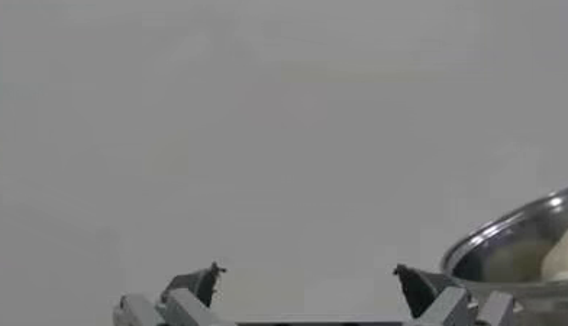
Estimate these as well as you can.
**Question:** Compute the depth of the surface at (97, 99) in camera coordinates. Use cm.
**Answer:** 64.5 centimeters

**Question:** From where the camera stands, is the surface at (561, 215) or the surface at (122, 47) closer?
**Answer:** the surface at (561, 215)

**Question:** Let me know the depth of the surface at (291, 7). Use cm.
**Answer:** 65.6 centimeters

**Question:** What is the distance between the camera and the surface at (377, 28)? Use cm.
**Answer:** 65.9 centimeters

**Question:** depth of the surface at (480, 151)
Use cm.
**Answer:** 66.0 centimeters

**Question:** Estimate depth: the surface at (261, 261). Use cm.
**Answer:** 65.1 centimeters

